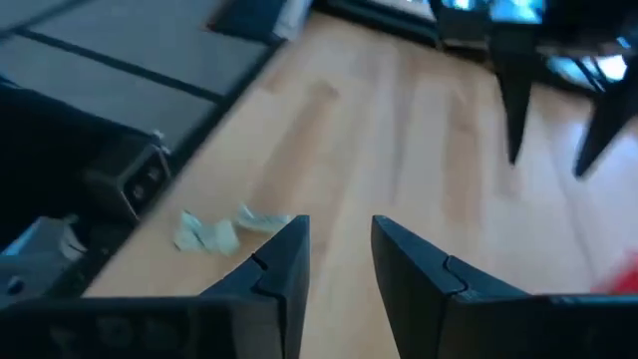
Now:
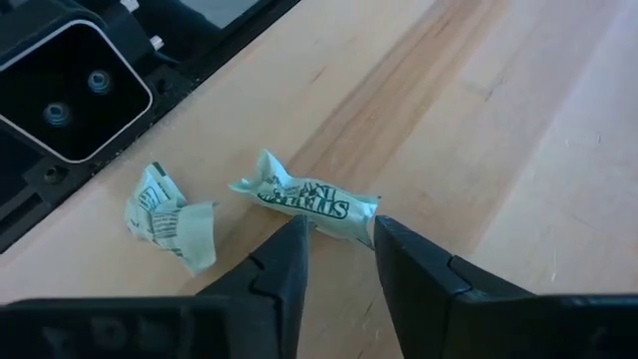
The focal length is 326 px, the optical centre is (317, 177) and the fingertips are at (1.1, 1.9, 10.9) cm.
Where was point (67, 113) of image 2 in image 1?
[141, 191]
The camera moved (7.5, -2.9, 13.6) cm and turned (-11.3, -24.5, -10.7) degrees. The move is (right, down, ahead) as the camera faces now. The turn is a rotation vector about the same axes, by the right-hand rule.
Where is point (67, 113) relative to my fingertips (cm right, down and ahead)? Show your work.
Match in image 1: (141, 191)
Lens distortion: small
With the camera's turn undone = (141, 191) rotated by (11.3, 24.5, 10.7) degrees = (299, 110)
Parallax in x = 299 - 67 = 232 px
Pixels from centre = 299 - 317 = -18 px
Depth = (focal length * move right - pixels from centre * move ahead) / parallax = (326 * 7.5 - (-18) * 13.6) / 232 = (2445 - (-244.8)) / 232 = 2689.8 / 232 = 11.6 cm
Right of the camera = (x - centre x) * depth / focal length = (67 - 317) * 11.6 / 326 = -8.9 cm
Down from the camera = (y - centre y) * depth / focal length = (113 - 177) * 11.6 / 326 = -2.3 cm
Offset = (right, down, depth) - fingertips = (-8.9, -2.3, 11.6) - (1.1, 1.9, 10.9) = (-10.0, -4.2, 0.7) cm
Would the fingertips close on that exact spot? no
